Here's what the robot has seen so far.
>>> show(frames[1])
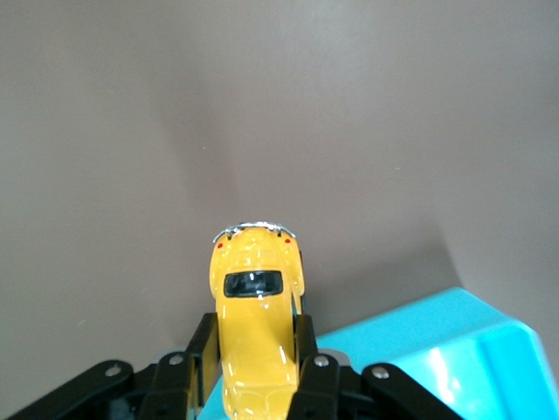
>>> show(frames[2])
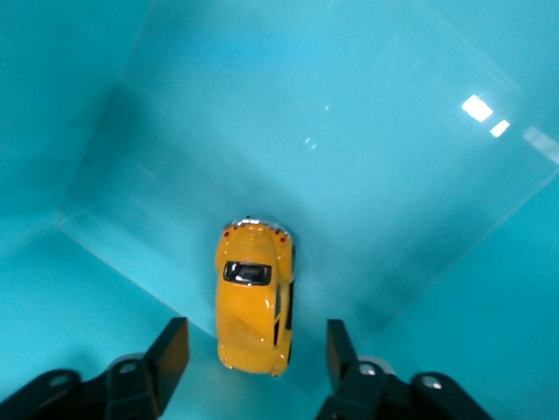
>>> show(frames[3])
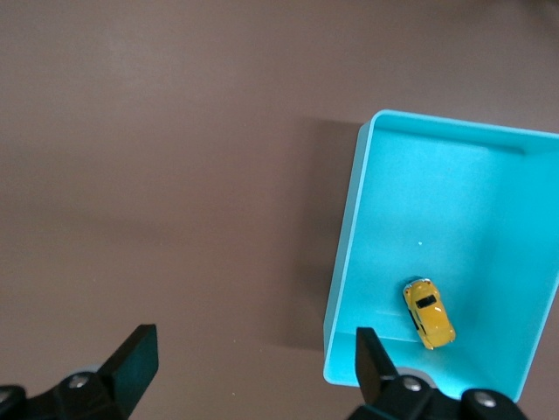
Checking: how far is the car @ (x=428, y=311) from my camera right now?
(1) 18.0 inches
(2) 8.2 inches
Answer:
1
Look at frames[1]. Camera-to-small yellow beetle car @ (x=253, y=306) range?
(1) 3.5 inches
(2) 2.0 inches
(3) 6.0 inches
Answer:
3
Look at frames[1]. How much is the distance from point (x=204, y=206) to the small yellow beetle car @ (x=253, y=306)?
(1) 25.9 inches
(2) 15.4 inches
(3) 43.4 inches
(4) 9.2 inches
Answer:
4
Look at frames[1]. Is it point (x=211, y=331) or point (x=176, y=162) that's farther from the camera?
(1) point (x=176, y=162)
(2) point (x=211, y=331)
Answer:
1
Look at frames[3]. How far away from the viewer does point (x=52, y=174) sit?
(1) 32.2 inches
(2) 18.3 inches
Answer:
2
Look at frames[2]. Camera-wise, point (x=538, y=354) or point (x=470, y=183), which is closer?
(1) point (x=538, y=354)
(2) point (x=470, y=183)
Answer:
1
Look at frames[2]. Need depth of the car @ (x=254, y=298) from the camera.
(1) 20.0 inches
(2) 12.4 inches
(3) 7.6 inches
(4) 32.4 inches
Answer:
3
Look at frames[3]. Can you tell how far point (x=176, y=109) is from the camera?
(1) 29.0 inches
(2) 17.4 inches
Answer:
2
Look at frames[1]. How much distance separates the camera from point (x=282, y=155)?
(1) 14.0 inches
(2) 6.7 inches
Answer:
1
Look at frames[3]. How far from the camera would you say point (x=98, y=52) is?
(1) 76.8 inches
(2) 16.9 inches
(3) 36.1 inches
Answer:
2
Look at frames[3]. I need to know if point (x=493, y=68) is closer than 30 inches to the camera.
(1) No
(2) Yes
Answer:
2
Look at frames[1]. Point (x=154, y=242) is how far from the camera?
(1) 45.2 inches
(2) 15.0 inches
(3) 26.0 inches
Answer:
2
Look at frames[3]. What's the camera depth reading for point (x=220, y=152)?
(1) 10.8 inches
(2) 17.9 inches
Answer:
2
